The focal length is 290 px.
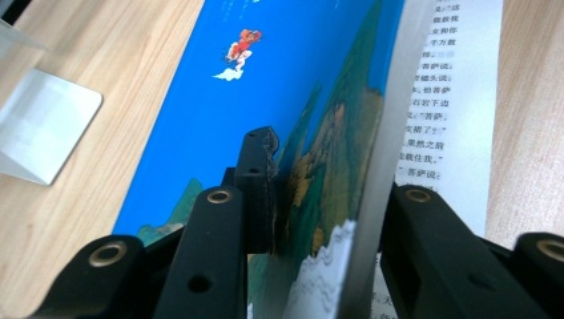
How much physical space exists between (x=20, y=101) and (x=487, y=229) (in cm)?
38.9

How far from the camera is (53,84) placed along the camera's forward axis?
0.893 feet

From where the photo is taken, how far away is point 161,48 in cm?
23.9

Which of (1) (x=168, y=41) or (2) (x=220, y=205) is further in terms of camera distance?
(1) (x=168, y=41)

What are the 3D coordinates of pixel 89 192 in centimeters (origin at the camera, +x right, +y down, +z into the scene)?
(-14.1, 2.4, 21.0)

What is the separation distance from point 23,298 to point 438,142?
0.28m

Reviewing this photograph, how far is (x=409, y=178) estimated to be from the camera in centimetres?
14.0

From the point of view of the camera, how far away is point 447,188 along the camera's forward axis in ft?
0.44

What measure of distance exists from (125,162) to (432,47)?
0.697ft

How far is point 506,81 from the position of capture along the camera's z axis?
140 millimetres

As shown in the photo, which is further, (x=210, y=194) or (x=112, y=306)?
(x=210, y=194)

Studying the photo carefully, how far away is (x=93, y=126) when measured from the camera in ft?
0.77

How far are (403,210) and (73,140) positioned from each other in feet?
0.85

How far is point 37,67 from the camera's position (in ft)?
0.98

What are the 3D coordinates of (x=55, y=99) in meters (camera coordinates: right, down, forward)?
(-0.209, -0.056, 0.263)

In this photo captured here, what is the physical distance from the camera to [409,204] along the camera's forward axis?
0.07 metres

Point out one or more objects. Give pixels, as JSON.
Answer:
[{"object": "blue cover", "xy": [266, 80]}]

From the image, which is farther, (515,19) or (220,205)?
(515,19)
